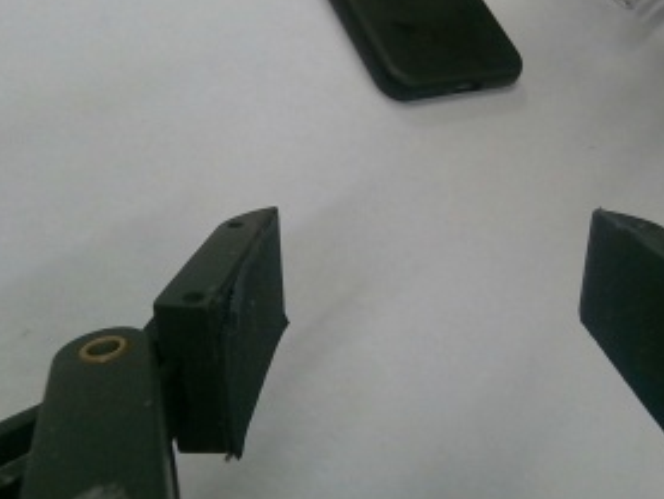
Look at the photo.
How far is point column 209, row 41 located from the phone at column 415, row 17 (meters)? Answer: Close to 0.09 m.
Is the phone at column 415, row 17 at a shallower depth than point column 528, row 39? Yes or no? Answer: yes
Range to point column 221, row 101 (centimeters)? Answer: The depth is 19 cm.
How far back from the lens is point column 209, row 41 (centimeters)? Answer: Somewhere near 20 cm.
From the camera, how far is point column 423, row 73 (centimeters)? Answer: Close to 21 cm.
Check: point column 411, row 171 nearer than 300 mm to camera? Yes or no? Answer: yes
